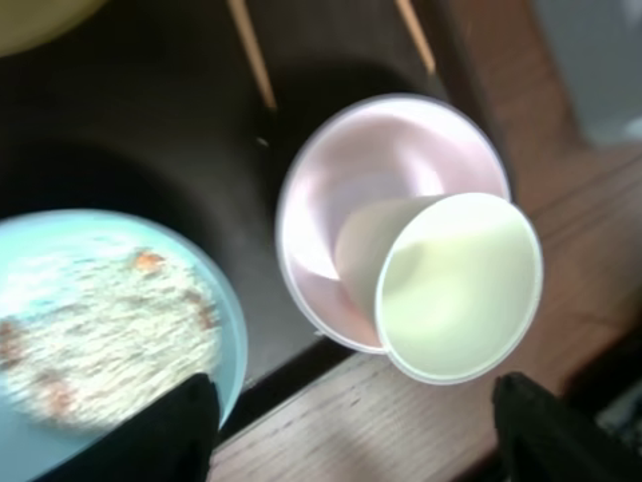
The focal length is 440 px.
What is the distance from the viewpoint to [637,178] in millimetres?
298

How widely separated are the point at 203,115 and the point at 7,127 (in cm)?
8.1

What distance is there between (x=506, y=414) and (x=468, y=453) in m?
0.241

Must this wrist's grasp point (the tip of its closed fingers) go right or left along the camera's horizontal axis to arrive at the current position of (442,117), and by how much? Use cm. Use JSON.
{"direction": "right", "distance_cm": 5.1}

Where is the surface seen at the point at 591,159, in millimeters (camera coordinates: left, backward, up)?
(-187, -285, 56)

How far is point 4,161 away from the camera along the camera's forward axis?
0.643ft

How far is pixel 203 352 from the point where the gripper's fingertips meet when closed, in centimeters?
13.4

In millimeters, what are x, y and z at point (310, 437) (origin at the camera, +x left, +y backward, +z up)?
(5, -254, -114)

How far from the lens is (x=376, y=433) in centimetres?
26.5

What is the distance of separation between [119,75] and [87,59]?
1.4 centimetres

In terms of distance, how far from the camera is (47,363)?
0.204 meters

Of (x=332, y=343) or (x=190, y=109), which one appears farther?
(x=332, y=343)

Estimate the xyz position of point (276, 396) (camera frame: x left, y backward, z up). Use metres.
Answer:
(0.024, -0.241, -0.086)

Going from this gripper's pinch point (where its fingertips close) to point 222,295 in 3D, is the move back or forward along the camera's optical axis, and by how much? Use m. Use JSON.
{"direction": "forward", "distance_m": 0.092}

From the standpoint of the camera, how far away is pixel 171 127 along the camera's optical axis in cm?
21.1

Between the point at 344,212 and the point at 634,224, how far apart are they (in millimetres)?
230

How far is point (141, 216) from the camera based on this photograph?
0.213 metres

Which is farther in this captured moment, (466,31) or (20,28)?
(466,31)

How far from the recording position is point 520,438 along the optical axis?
0.075 m

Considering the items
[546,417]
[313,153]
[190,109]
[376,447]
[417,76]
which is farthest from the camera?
[376,447]

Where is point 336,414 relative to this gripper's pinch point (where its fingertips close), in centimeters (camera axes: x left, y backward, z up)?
(-0.3, -16.1, -6.8)

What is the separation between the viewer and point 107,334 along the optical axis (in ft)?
0.686

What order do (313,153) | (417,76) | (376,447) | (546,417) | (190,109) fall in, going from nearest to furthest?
(546,417) < (313,153) < (190,109) < (417,76) < (376,447)

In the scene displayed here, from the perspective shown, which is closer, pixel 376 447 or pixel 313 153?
pixel 313 153

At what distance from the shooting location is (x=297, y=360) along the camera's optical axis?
244 mm

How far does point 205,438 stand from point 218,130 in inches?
6.25

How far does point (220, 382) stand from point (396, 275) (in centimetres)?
10.8
